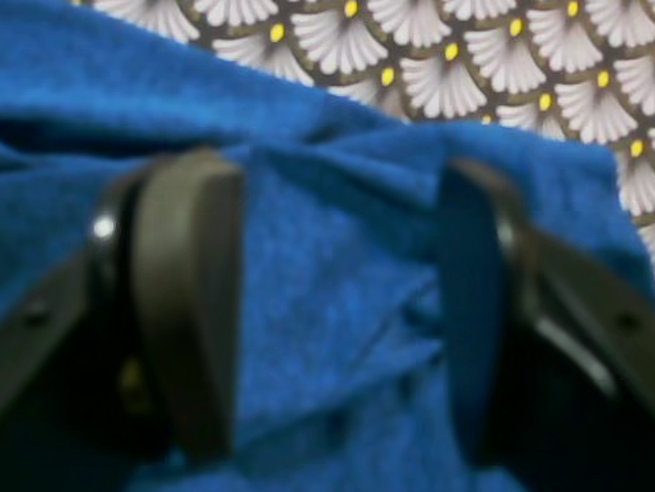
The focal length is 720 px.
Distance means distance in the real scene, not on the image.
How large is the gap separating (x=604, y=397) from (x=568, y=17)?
0.724ft

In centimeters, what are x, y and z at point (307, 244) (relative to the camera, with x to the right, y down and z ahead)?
(-0.5, 0.0, 20.1)

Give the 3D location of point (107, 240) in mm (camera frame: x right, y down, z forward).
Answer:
(-26, -1, 85)

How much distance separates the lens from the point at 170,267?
3.22 inches

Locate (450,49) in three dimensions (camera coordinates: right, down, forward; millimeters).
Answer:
(42, -66, 247)

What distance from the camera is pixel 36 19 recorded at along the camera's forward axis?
0.684 ft

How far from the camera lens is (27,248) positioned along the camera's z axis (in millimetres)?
168

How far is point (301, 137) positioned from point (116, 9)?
6.7 cm

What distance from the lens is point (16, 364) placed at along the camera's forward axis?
0.075 metres

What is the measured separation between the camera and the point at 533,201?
0.645ft

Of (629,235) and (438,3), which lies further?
(438,3)

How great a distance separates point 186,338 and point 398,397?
13.6 cm

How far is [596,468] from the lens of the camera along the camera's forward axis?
0.077m

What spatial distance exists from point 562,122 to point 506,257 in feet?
0.594

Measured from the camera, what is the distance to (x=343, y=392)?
19.7 centimetres

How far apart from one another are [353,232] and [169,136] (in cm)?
5.8

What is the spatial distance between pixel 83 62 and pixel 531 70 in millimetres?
149

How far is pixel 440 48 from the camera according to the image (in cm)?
24.6

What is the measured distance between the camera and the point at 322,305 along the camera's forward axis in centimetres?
20.1
